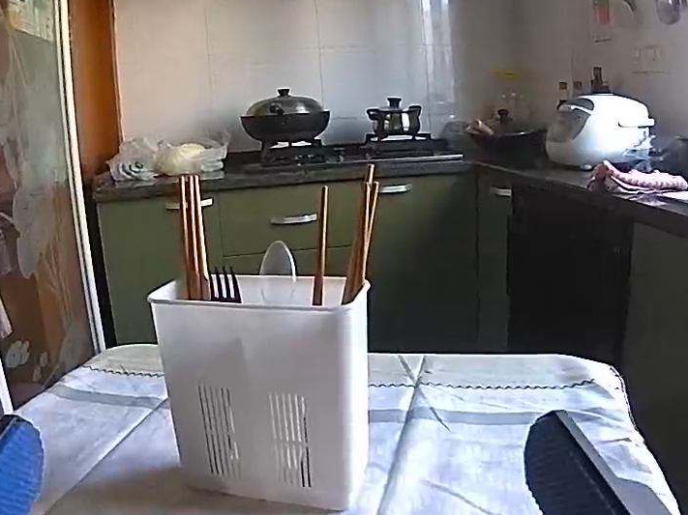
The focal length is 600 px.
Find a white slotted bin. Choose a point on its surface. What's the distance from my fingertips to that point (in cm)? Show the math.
Where the fingertips would meet: pixel (281, 423), depth ≈ 12.9 cm
White slotted bin: pixel (268, 378), depth ≈ 38.1 cm
Forward = object depth - fingertip depth = 38.1 - 12.9 = 25.2 cm
Right of the fingertips ≈ -0.6 cm
Down from the fingertips ≈ 4.0 cm
Total distance = sqrt(forward^2 + right^2 + down^2) = sqrt(25.2^2 + (-0.6)^2 + 4.0^2) = 25.5 cm
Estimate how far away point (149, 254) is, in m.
1.93
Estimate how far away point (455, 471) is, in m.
0.42
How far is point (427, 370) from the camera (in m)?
0.60
